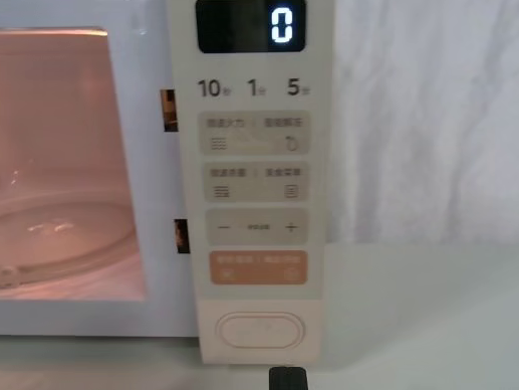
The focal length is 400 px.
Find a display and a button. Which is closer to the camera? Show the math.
Display: at (233, 24), depth ≈ 18.8 cm
Button: at (240, 329), depth ≈ 25.9 cm
Depths: 18.8 < 25.9
Answer: display
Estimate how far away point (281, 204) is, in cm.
22.5
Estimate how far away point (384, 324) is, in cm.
33.2
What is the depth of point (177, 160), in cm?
21.7
